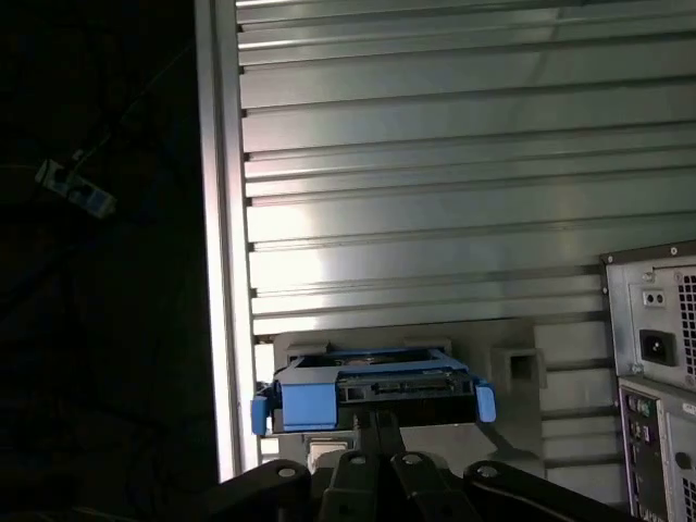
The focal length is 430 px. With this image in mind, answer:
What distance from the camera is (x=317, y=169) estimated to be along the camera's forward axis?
1.231 ft

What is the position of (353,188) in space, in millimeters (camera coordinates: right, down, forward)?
(5, -68, 374)

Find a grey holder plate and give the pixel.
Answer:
(457, 340)

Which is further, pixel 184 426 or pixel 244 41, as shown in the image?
pixel 184 426

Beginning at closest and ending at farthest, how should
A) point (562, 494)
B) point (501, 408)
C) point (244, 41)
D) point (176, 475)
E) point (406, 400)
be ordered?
point (562, 494), point (406, 400), point (501, 408), point (244, 41), point (176, 475)

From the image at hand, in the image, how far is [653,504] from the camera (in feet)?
1.034

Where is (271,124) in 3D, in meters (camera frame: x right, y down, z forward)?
(-0.068, -0.125, 0.378)

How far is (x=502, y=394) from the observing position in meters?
0.356

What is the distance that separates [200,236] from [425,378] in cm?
111.1

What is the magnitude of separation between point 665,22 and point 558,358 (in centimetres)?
31.0

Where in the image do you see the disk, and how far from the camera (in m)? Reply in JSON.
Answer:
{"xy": [370, 383], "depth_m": 0.212}

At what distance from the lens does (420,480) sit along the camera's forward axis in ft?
0.330

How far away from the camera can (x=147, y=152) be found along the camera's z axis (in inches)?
48.56

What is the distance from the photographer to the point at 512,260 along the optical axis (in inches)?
14.44

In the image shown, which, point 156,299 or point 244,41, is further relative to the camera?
point 156,299

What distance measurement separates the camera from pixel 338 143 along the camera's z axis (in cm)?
37.6

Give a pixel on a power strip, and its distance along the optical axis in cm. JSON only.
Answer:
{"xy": [75, 188], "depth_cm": 121.8}

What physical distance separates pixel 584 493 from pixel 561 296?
0.540 ft

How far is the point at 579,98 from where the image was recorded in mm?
374

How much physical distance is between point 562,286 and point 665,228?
102mm
